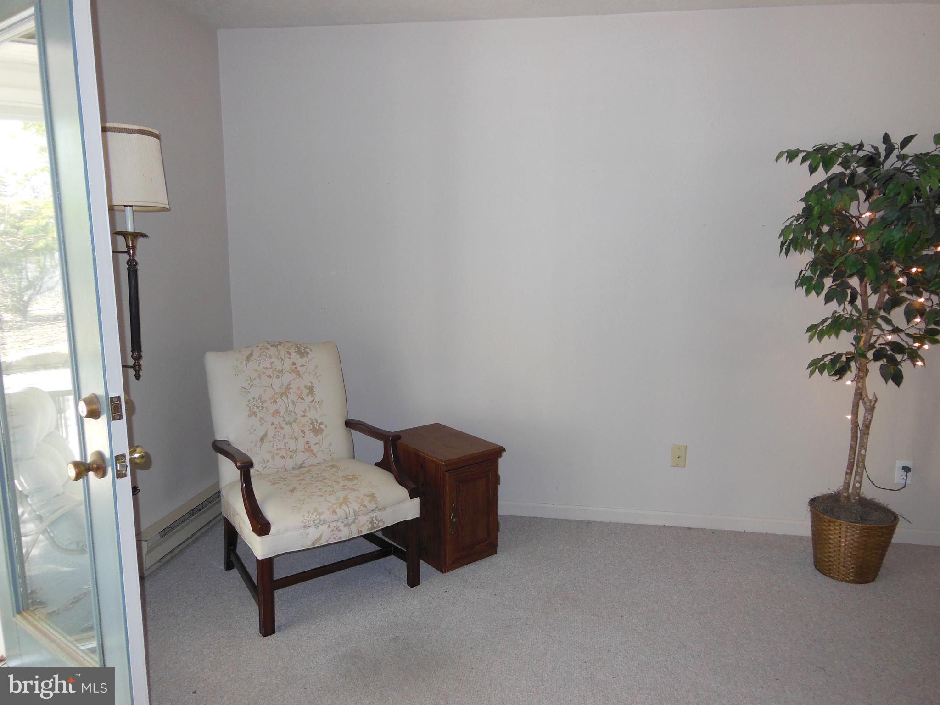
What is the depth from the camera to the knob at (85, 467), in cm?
162.2
